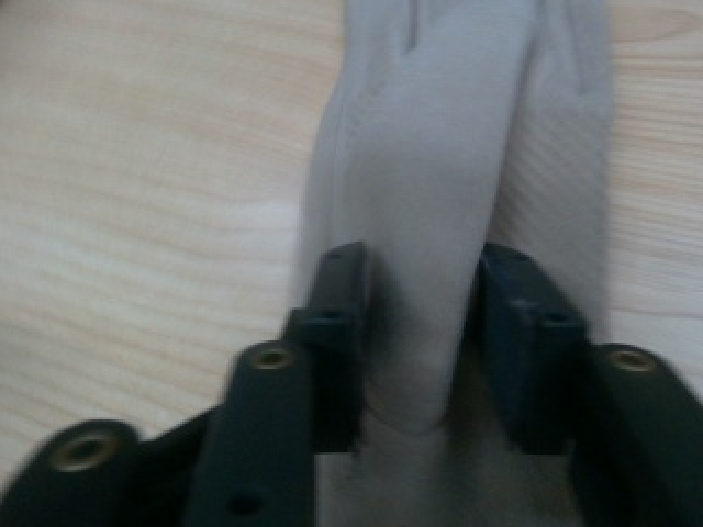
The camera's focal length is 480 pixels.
What's the camera depth reading for pixel x=194, y=216 in cm? Format: JSON
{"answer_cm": 14.4}
distance from camera to pixel x=622, y=119 in cm? Format: JSON
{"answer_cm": 12.8}
What's farther from the viewpoint: pixel x=359, y=53 or pixel x=618, y=299? Format: JSON
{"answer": "pixel x=359, y=53"}
Please report the distance between the lens and pixel x=523, y=209. Answer in cm. Format: JSON
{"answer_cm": 10.6}
What's the depth to pixel x=699, y=126 in cm? Format: JSON
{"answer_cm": 12.5}
Find the real distance, not the image one, between pixel x=523, y=209 and pixel x=592, y=181. Answer in cm. Format: JSON
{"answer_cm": 1.7}
Pixel x=359, y=53 from pixel x=699, y=126, distance in cm? Format: JSON
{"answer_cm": 10.1}
How far back from the lens is pixel x=592, y=181 in cm? Format: JSON
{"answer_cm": 10.5}
